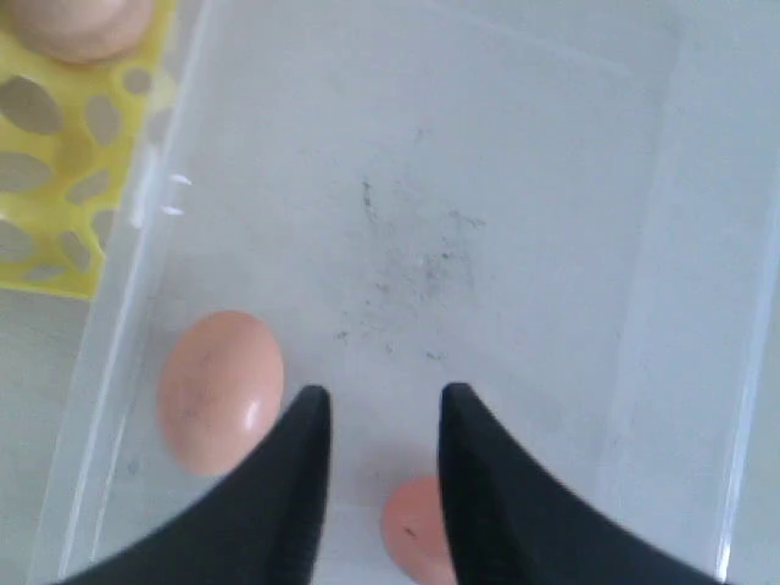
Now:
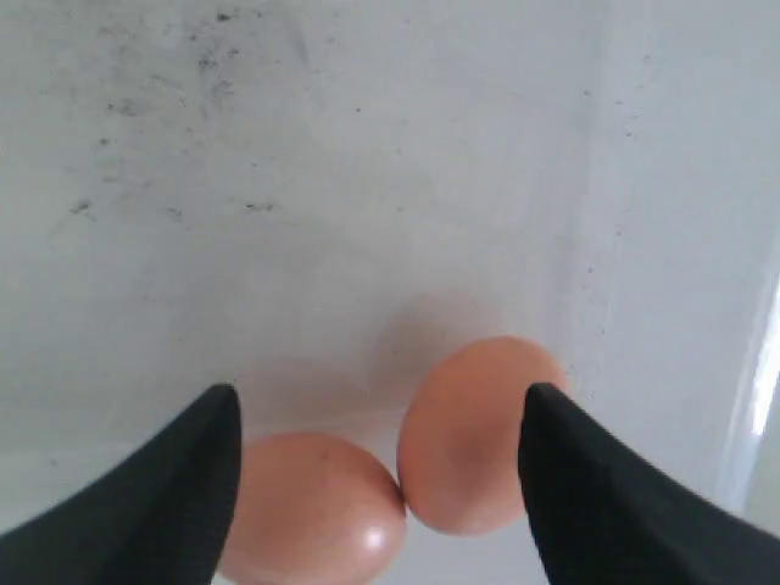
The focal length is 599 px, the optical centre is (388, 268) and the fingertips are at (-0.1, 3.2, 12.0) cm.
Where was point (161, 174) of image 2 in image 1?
[390, 327]
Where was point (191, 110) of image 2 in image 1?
[416, 296]
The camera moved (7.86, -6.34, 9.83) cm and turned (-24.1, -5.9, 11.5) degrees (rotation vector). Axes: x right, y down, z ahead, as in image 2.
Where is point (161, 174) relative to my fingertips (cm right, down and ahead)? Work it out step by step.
Match in image 1: (390, 327)
Lens distortion: small
Corrected for the turn = (390, 327) rotated by (24.1, 5.9, -11.5) degrees = (440, 61)
Disparity in x = 440 - 161 = 279 px
Pixels from centre = 440 - 388 = 52 px
Depth = (focal length * move right - pixels from centre * move ahead) / disparity = (599 * 7.86 - 52 * 9.83) / 279 = (4708.14 - 511.16) / 279 = 4196.98 / 279 = 15.0 cm
Right of the camera = (x - centre x) * depth / focal length = (161 - 388) * 15.0 / 599 = -5.7 cm
Down from the camera = (y - centre y) * depth / focal length = (174 - 268) * 15.0 / 599 = -2.4 cm
From the fingertips = (right, down, depth) - fingertips = (-5.7, -2.4, 15.0) - (-0.1, 3.2, 12.0) = (-5.6, -5.6, 3.0) cm
Would the fingertips close on that exact spot? no
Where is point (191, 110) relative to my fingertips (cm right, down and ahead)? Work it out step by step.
Match in image 1: (416, 296)
Lens distortion: small
Corrected for the turn = (416, 296) rotated by (24.1, 5.9, -11.5) degrees = (462, 20)
Disparity in x = 462 - 191 = 271 px
Pixels from centre = 462 - 388 = 74 px
Depth = (focal length * move right - pixels from centre * move ahead) / disparity = (599 * 7.86 - 74 * 9.83) / 271 = (4708.14 - 727.42) / 271 = 3980.72 / 271 = 14.7 cm
Right of the camera = (x - centre x) * depth / focal length = (191 - 388) * 14.7 / 599 = -4.8 cm
Down from the camera = (y - centre y) * depth / focal length = (110 - 268) * 14.7 / 599 = -3.9 cm
From the fingertips = (right, down, depth) - fingertips = (-4.8, -3.9, 14.7) - (-0.1, 3.2, 12.0) = (-4.7, -7.1, 2.7) cm
Would the fingertips close on that exact spot? no
